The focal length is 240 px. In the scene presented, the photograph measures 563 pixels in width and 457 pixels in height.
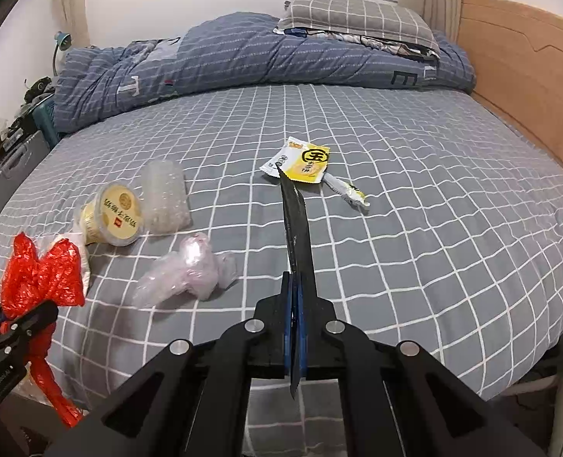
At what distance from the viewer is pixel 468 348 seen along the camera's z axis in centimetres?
15.7

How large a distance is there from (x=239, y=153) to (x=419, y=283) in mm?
354

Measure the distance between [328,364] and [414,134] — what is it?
0.531 meters

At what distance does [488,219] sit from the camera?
249 millimetres

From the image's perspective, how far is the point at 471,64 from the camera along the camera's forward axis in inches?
24.59

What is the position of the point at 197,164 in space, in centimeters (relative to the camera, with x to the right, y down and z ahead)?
(-15.2, -11.4, 39.8)

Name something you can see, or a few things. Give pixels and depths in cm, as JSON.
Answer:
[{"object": "yellow tub", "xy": [116, 216], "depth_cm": 25.3}, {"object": "black sachet", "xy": [298, 236], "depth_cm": 12.5}, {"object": "folded quilt", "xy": [252, 59], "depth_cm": 66.8}, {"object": "thin stick sachet", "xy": [348, 194], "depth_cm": 30.2}, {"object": "bed", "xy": [425, 202], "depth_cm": 29.4}, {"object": "yellow packet", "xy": [302, 160], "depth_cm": 35.9}]

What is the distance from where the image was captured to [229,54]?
0.650 meters

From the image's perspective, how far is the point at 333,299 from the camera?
214 millimetres

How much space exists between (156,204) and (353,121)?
0.451m

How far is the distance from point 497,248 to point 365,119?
42.1 centimetres

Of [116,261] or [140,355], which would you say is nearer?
[140,355]

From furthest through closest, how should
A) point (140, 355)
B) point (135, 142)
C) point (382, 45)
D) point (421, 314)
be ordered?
point (382, 45)
point (135, 142)
point (421, 314)
point (140, 355)

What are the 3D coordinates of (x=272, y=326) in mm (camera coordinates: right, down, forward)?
(-4, 36, 82)

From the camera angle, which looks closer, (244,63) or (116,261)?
(116,261)

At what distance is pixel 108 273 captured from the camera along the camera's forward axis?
9.79 inches

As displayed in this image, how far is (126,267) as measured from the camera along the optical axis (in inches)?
10.05

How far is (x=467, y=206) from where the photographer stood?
0.896ft
